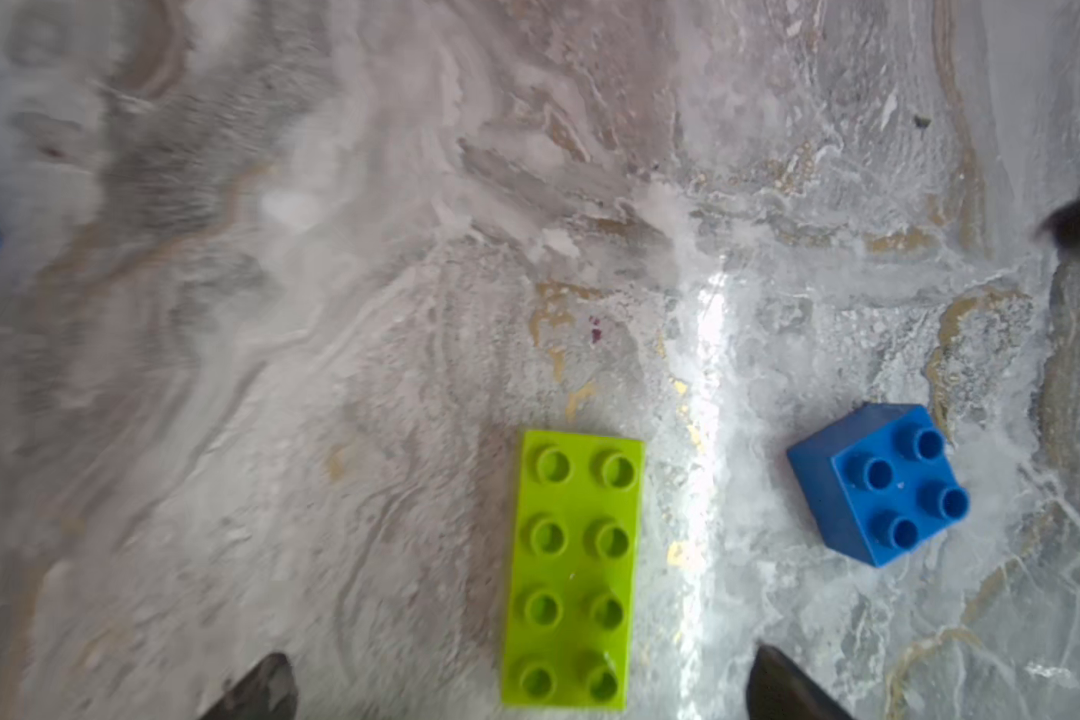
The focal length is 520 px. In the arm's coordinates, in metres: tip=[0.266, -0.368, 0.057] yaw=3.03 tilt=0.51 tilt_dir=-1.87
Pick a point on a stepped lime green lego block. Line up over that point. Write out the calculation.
Stepped lime green lego block: pixel (566, 641)
Spot straight below the gripper: (509, 603)
Gap right in the picture ~ 0.014 m
Gap up in the picture ~ -0.009 m
Picture right, in the arm's axes = (cos(yaw), sin(yaw)) = (cos(3.03), sin(3.03)) = (-0.994, 0.111)
Picture up, in the arm's axes = (-sin(yaw), cos(yaw)) = (-0.111, -0.994)
Move = gap right * picture right + gap up * picture up = 0.014 * (-0.994, 0.111) + (-0.009) * (-0.111, -0.994) = (-0.013, 0.010) m
Target = tip + move = (0.266, -0.368) + (-0.013, 0.010) = (0.253, -0.358) m
Length of the move = sqrt((-0.013)**2 + 0.010**2) = 0.016 m
Lined up to begin with (within 0.02 m)? 0.016 < 0.02, so yes
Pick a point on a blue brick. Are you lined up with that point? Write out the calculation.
Blue brick: pixel (875, 474)
Spot straight below the gripper: (509, 603)
Gap right in the picture ~ 0.098 m
Gap up in the picture ~ 0.029 m
Picture right, in the arm's axes = (cos(yaw), sin(yaw)) = (cos(3.03), sin(3.03)) = (-0.994, 0.111)
Picture up, in the arm's axes = (-sin(yaw), cos(yaw)) = (-0.111, -0.994)
Move = gap right * picture right + gap up * picture up = 0.098 * (-0.994, 0.111) + 0.029 * (-0.111, -0.994) = (-0.101, -0.018) m
Target = tip + move = (0.266, -0.368) + (-0.101, -0.018) = (0.165, -0.386) m
Length of the move = sqrt((-0.101)**2 + (-0.018)**2) = 0.103 m
Lined up (within 0.02 m)? 0.103 >= 0.02, so no
